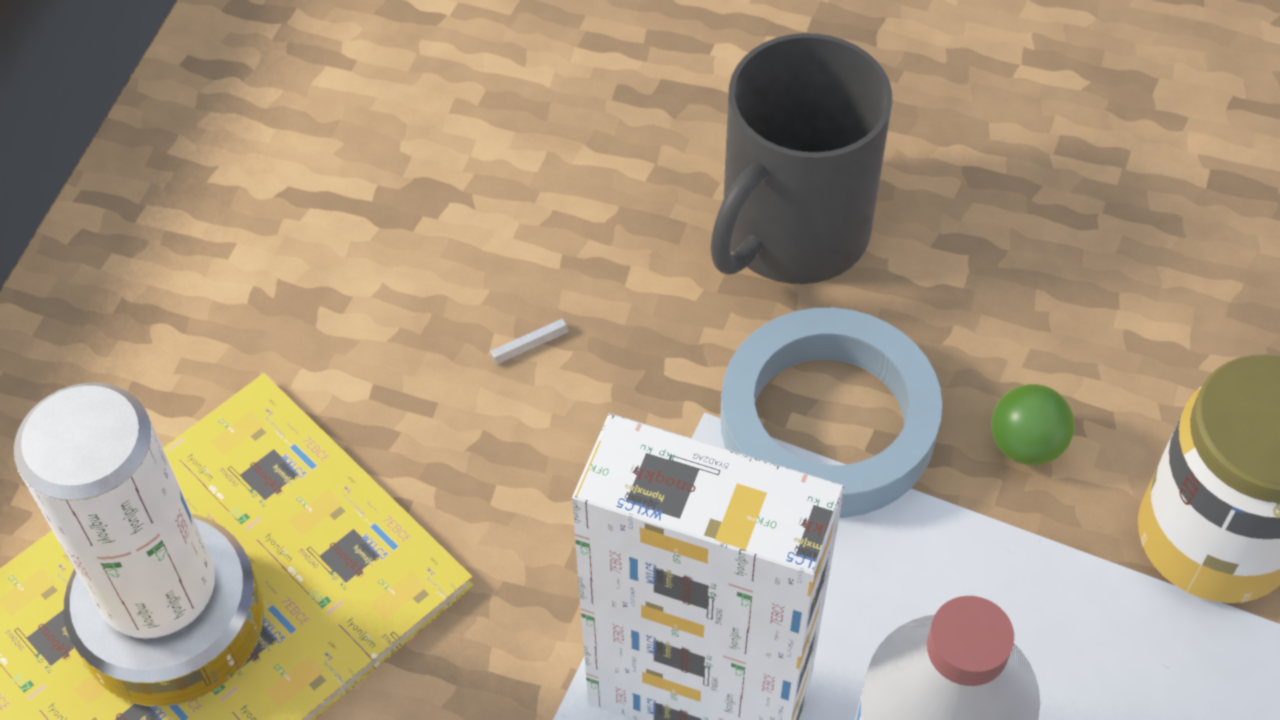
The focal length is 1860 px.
How much further from the camera does the surface at [630, 145] appear to be than the box at [699, 577] in metres? Leave out the unit. -> 0.329
Identify the one closer to the camera: the ball at [1033, 424] or the surface at [280, 130]. -> ball at [1033, 424]
Quick one: depth of the can at [116, 508] in metres? Leave out the unit. -> 0.724
Compare the depth of the surface at [49, 9] and the surface at [397, 511]. Which is farther? -> surface at [49, 9]
From where this photo was taken, how far away is the surface at [1042, 401] in metres? Leave out the unit. -> 0.891
How far does the surface at [279, 419] lie from the point of view of this shot in metres? Leave out the unit. -> 0.923
What is the distance between the ball at [1033, 424] and the can at [116, 508], measured point to point in metres? Leave out the unit. -> 0.425
Camera distance of the surface at [673, 307] in metres? Leave out the unit. -> 0.971
